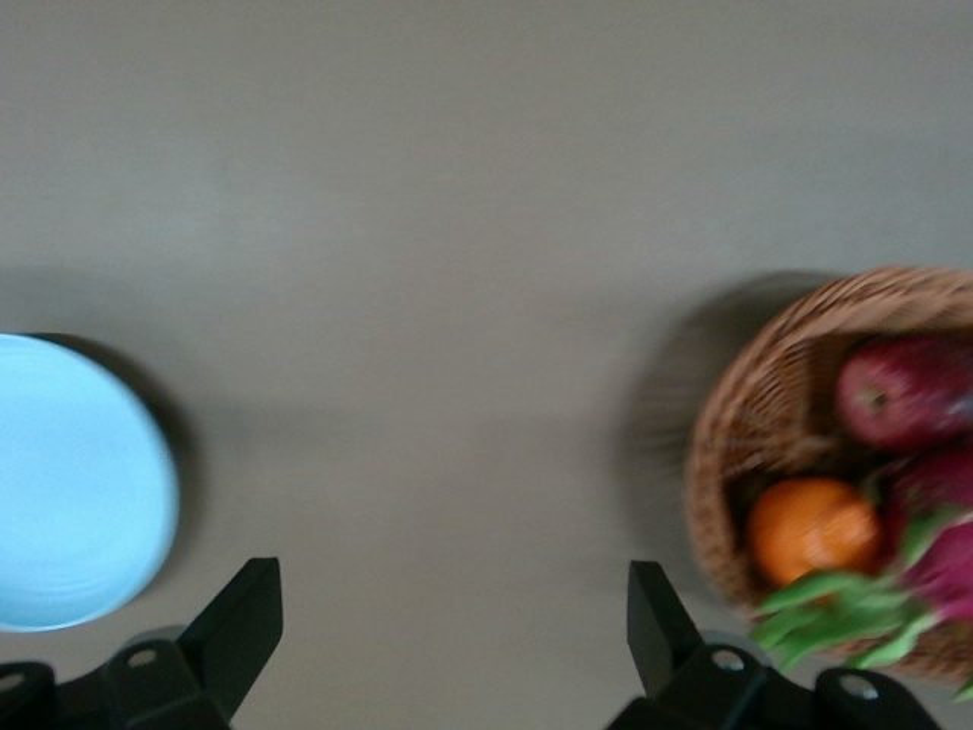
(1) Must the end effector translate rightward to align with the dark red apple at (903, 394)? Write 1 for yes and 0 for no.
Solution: 1
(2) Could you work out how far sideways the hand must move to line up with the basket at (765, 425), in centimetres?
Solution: 19.2 centimetres to the right, roughly.
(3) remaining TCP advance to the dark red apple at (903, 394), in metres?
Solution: 0.177 metres or so.
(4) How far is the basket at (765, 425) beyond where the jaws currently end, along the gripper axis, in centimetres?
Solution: 22.6 centimetres forward.
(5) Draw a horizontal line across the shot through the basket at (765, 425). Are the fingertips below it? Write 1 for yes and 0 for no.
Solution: 1.
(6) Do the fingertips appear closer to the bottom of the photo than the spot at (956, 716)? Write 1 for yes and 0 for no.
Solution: 0.
